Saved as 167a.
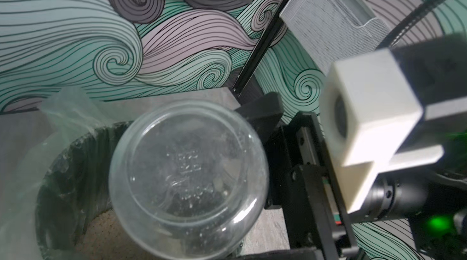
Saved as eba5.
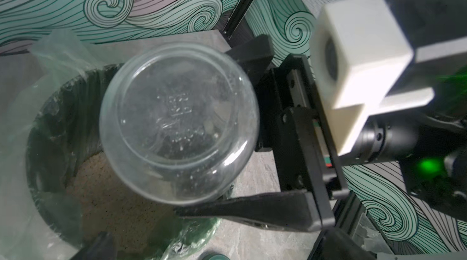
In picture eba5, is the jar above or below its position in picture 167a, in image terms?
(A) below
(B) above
B
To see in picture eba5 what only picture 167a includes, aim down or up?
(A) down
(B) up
B
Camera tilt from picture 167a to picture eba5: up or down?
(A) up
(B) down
B
